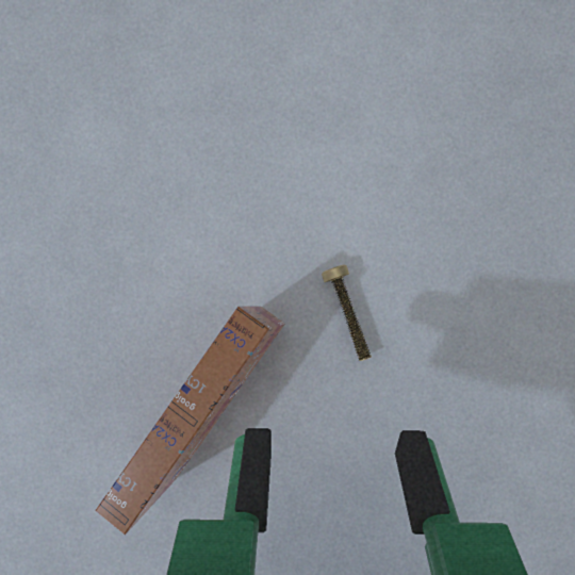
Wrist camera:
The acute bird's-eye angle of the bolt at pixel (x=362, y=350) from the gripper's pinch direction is 70°.
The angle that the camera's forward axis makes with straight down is 7°.
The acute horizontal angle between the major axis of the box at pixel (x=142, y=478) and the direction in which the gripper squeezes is 56°.
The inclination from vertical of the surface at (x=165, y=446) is 90°.
